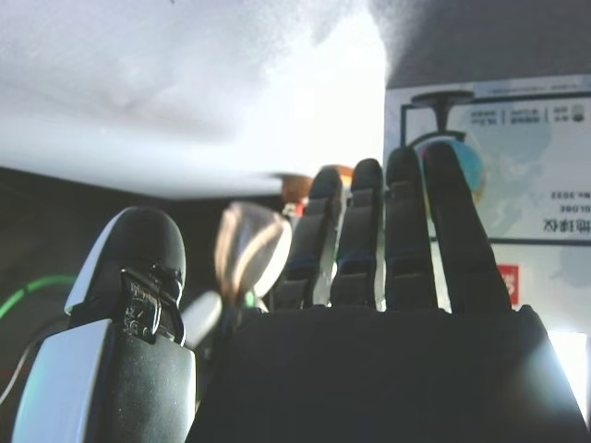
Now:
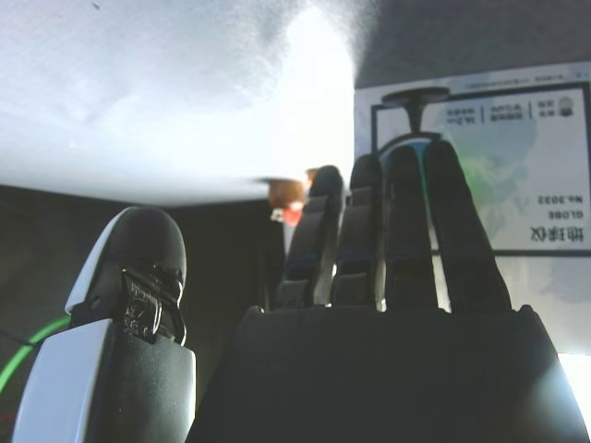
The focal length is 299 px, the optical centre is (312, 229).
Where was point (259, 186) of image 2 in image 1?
[272, 181]
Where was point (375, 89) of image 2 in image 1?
[406, 90]
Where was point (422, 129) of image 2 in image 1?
[448, 128]
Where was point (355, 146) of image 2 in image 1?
[384, 141]
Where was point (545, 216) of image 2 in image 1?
[557, 209]
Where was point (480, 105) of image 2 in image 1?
[502, 109]
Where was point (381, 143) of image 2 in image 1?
[409, 139]
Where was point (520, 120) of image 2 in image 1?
[537, 123]
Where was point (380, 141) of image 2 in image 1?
[409, 138]
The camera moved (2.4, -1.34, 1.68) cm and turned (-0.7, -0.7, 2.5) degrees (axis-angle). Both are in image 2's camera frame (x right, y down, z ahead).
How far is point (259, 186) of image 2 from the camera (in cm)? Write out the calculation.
Same point in image 1: (272, 181)
Lens distortion: small
With the camera's turn undone = (272, 181) rotated by (0.7, 0.7, -2.5) degrees = (274, 179)
Parallax in x = 274 − 259 = 15 px
Pixels from centre = 274 − 312 = -38 px
Depth = (focal length × move right − pixels from centre × move ahead) ÷ parallax = (299 × 2.4 − (-38) × 1.68) ÷ 15 = (717.6 − (-63.84)) ÷ 15 = 781.44 ÷ 15 = 52.1 cm
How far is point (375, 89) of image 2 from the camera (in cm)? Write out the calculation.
Same point in image 1: (406, 90)
Lens distortion: small
With the camera's turn undone = (406, 90) rotated by (0.7, 0.7, -2.5) degrees = (404, 81)
Parallax in x = 404 − 375 = 29 px
Pixels from centre = 404 − 312 = 92 px
Depth = (focal length × move right − pixels from centre × move ahead) ÷ parallax = (299 × 2.4 − 92 × 1.68) ÷ 29 = (717.6 − 154.56) ÷ 29 = 563.04 ÷ 29 = 19.4 cm
